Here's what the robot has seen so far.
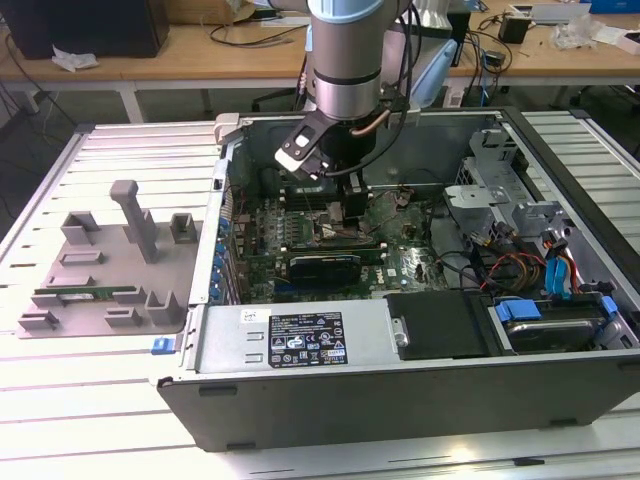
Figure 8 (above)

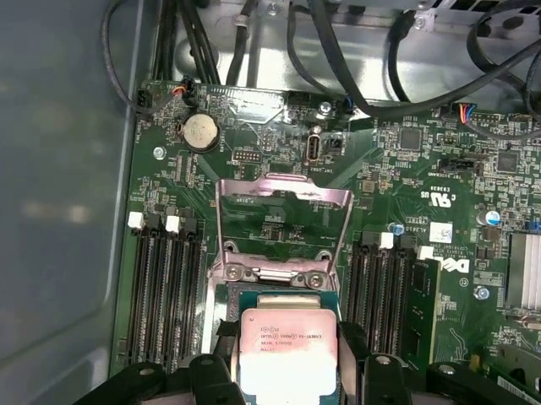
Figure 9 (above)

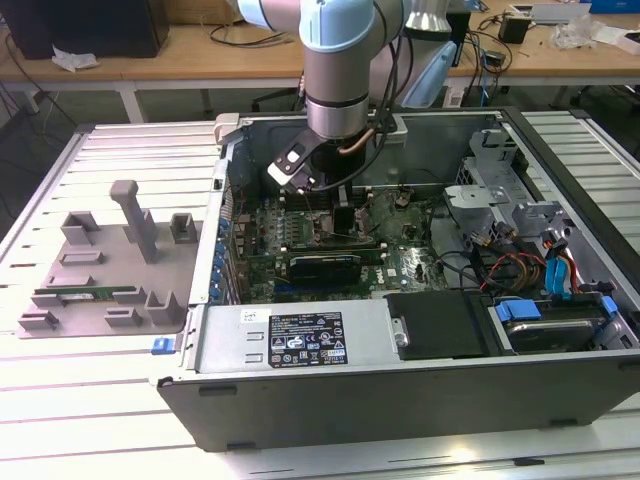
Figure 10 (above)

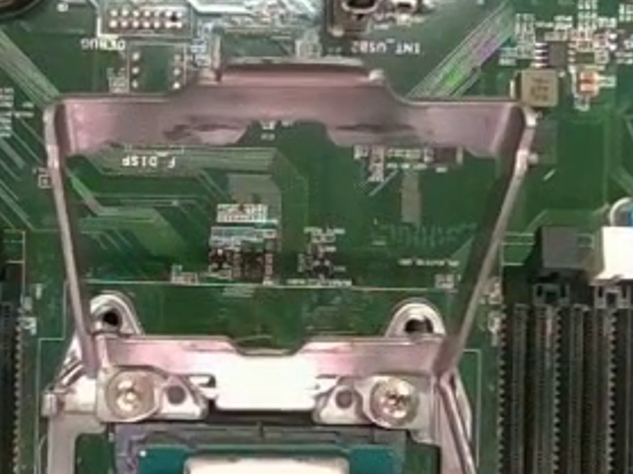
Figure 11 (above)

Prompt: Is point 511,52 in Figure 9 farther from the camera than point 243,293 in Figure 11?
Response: yep

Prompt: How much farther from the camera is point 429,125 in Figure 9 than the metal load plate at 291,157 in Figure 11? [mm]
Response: 32 millimeters

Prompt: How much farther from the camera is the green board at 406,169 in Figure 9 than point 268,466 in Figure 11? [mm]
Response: 38 millimeters

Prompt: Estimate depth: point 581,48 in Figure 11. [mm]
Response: 173 millimeters

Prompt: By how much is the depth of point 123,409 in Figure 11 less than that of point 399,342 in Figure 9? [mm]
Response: 36 millimeters

